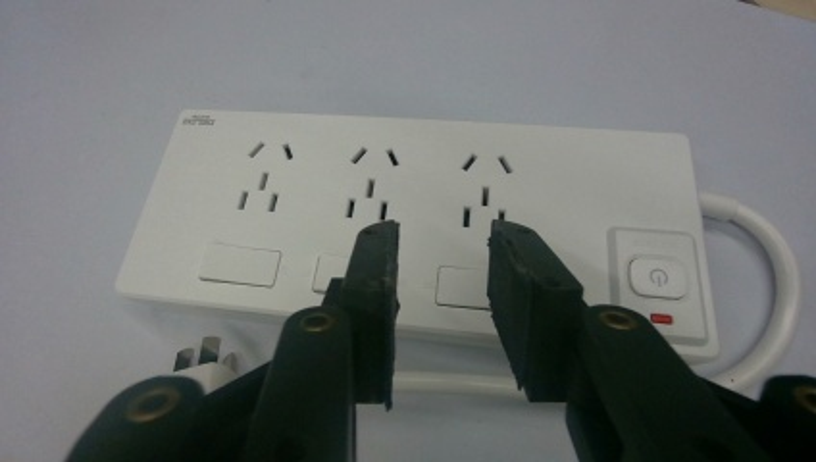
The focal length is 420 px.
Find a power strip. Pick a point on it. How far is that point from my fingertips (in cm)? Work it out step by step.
Where the fingertips would meet: at (440, 255), depth ≈ 11.2 cm
Power strip: at (276, 181), depth ≈ 16.8 cm
Forward = object depth - fingertip depth = 16.8 - 11.2 = 5.6 cm
Right of the fingertips ≈ -6.1 cm
Down from the fingertips ≈ -2.6 cm
Total distance = √(forward² + right² + down²) = √(5.6² + (-6.1)² + (-2.6)²) = 8.7 cm
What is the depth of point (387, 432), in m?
0.152
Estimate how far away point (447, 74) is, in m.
0.212
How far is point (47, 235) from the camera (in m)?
0.197
